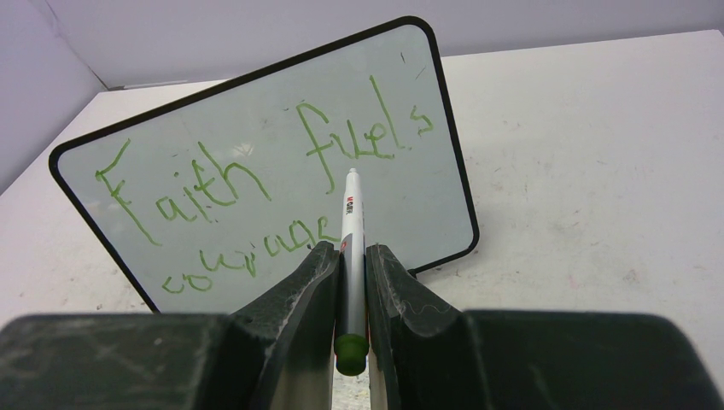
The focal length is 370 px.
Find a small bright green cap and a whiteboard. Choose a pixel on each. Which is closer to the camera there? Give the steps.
Small bright green cap: pixel (350, 343), depth ≈ 9.2 cm
Whiteboard: pixel (202, 184), depth ≈ 29.0 cm
Depths: 9.2 < 29.0
Closer: small bright green cap
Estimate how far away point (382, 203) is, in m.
0.32
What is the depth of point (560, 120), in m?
0.46
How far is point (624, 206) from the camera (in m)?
0.36
